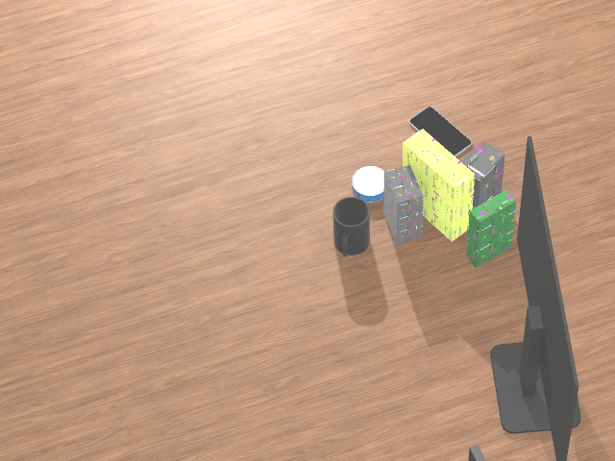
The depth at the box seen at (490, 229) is 4.31 m.
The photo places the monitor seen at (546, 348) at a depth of 3.97 m.
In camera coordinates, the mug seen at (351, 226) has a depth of 4.34 m.
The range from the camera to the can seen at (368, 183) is 4.50 m.
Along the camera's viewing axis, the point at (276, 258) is 4.43 m out.
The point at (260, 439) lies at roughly 4.16 m from the camera.
